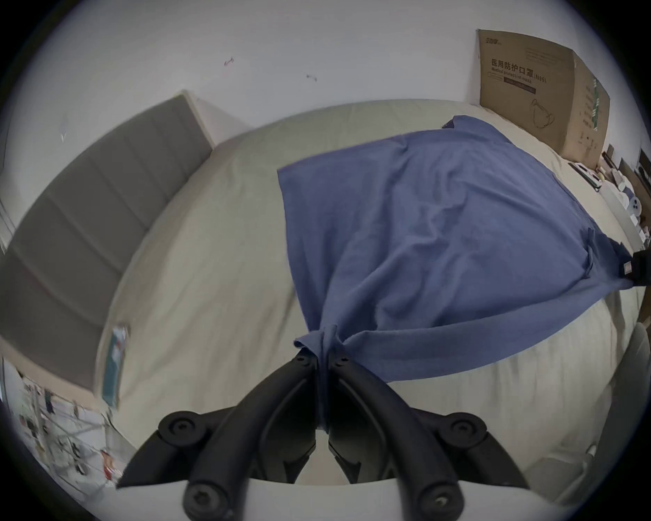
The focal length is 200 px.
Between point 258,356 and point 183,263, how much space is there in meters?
0.23

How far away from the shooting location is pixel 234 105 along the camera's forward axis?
2.299 feet

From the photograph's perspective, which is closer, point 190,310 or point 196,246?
point 190,310

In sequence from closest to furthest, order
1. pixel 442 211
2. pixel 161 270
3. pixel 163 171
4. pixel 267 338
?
1. pixel 267 338
2. pixel 442 211
3. pixel 161 270
4. pixel 163 171

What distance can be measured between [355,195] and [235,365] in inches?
10.25

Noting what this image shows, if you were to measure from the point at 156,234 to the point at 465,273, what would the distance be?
0.64 m

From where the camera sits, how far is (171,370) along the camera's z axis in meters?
0.18

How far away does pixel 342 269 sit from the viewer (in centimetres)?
20.2

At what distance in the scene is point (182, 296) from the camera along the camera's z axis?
0.806ft

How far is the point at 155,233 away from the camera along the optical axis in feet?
1.33

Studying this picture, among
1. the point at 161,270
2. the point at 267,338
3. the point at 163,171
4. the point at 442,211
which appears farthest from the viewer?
the point at 163,171

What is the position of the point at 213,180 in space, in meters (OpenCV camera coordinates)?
(-0.322, -0.233, 0.483)

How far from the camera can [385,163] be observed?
1.000ft

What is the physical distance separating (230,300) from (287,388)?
0.614 ft

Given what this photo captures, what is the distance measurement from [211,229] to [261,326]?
23.4cm

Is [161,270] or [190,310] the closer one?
[190,310]

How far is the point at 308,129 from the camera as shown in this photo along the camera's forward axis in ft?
1.81

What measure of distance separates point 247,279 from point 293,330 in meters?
0.09

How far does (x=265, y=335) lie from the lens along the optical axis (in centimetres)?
18.8

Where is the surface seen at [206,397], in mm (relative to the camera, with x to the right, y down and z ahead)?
(-126, 146, 153)

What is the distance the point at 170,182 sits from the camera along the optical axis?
1.741 ft

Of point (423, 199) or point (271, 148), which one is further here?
point (271, 148)

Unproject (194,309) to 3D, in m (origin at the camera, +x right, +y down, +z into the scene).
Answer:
(-0.178, 0.066, 0.226)
